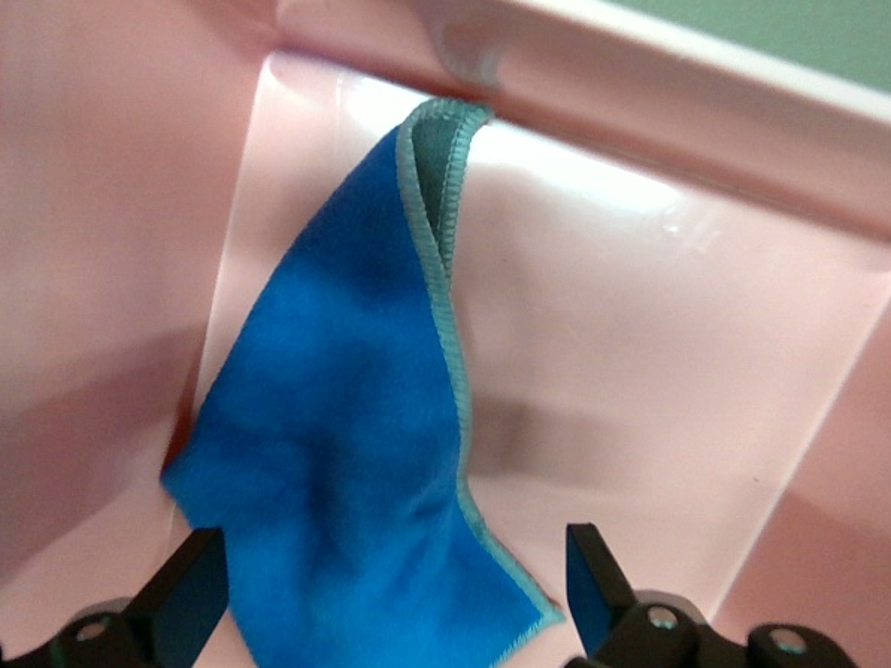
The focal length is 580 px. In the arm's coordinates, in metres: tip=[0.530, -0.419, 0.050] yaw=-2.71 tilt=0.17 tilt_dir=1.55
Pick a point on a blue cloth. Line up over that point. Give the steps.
Blue cloth: pixel (324, 454)
Going straight down, the gripper lands at: (407, 490)
Offset right in the picture ≈ -0.028 m
Offset up in the picture ≈ 0.008 m
Picture right, in the arm's axes = (cos(yaw), sin(yaw)) = (cos(-2.71), sin(-2.71)) = (-0.908, -0.418)
Picture up, in the arm's axes = (-sin(yaw), cos(yaw)) = (0.418, -0.908)
Move = offset right × picture right + offset up × picture up = -0.028 × (-0.908, -0.418) + 0.008 × (0.418, -0.908) = (0.029, 0.004) m
New position = tip + move = (0.530, -0.419) + (0.029, 0.004) = (0.559, -0.415) m
Length of the move = √(0.029² + 0.004²) = 0.029 m
Lined up before the move (within 0.02 m)? 0.029 ≥ 0.02, so no
